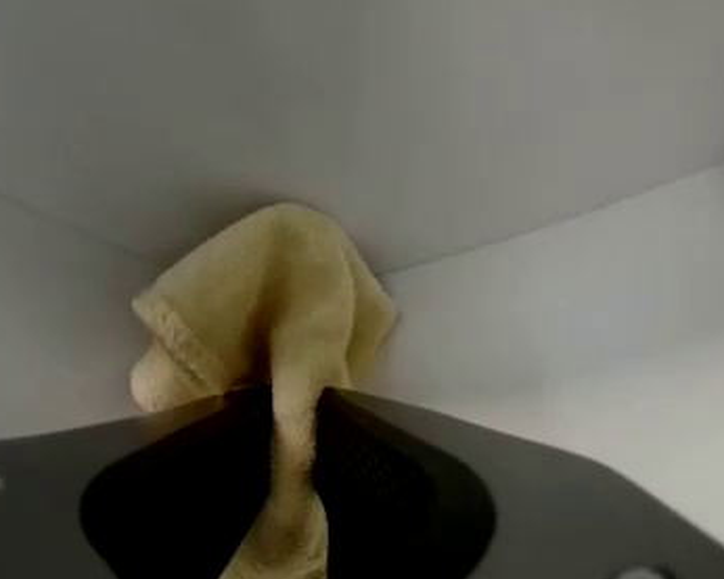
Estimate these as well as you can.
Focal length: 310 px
**Question:** What is the Euclidean distance between the spot at (95,331) and the cloth near (268,306)? Roughly is fine. Use a full sentence. Not visible? Then just say NOT_FOUND.
**Answer:** The distance separating the spot at (95,331) and the cloth near (268,306) is roughly 7 cm.

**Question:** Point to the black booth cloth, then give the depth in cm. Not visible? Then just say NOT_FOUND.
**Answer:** NOT_FOUND

